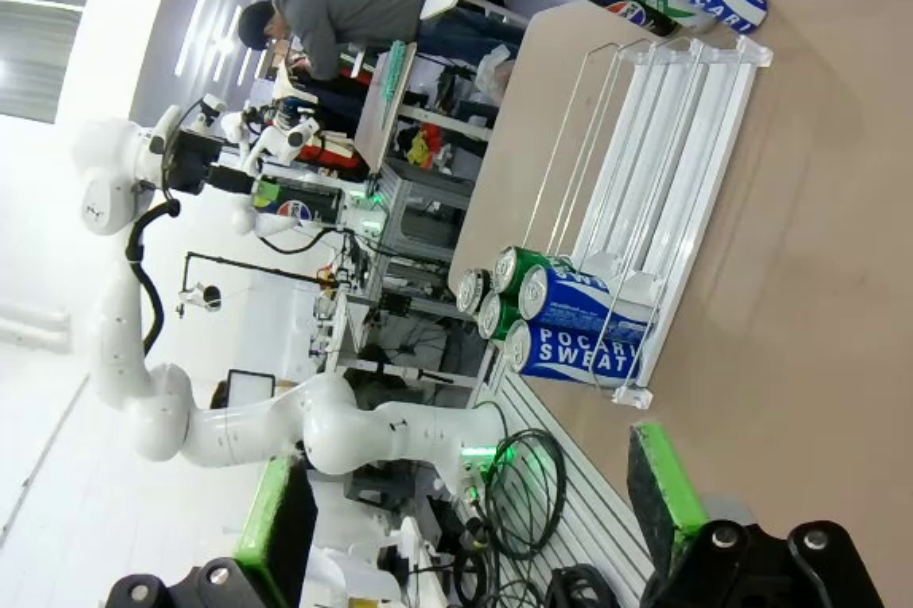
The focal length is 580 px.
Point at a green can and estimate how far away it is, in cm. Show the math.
Pixel: (500, 312)
Edge pixels: (500, 296), (500, 339)
Apparent span = 339 − 296 = 43 px
Actual span ≈ 4.5 cm
Depth = focal length × actual span ÷ apparent span = 580 × 4.5 ÷ 43 = 60.7 cm
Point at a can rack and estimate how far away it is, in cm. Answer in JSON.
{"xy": [684, 89], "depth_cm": 59.8}
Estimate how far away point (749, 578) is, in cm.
9.1
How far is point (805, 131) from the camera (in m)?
0.45
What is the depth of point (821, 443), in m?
0.38
